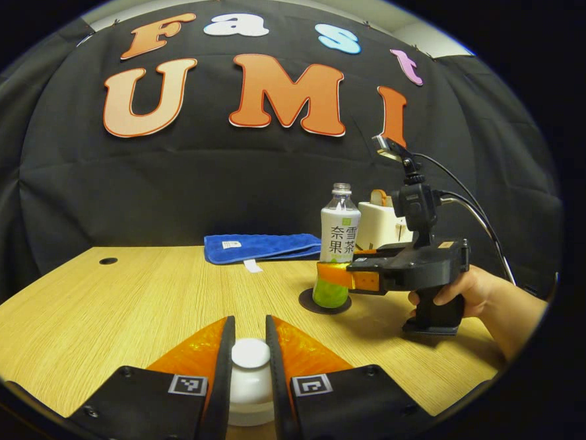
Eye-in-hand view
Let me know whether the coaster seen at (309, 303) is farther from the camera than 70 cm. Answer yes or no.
No
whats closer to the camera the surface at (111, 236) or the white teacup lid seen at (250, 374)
The white teacup lid seen at (250, 374)
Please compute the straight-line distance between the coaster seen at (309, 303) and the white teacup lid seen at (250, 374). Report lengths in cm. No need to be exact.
~26 cm
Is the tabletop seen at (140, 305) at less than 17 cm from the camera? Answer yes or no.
No
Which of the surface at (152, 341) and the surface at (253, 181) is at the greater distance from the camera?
The surface at (253, 181)
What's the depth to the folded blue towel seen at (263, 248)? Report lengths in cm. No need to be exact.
~54 cm
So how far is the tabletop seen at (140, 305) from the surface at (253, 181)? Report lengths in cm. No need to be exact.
~45 cm
